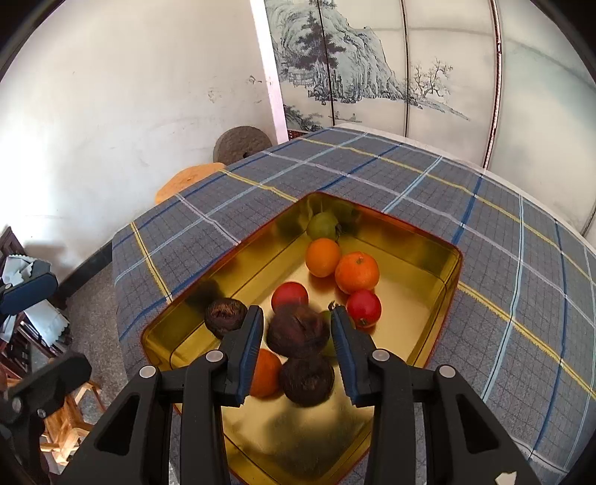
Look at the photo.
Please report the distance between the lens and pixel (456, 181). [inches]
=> 13.1in.
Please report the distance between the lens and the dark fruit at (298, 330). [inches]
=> 4.2in.
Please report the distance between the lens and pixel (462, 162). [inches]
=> 15.3in.
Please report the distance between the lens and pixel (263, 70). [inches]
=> 51.3in.
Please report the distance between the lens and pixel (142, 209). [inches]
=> 52.5in.
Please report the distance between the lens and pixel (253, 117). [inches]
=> 59.1in.
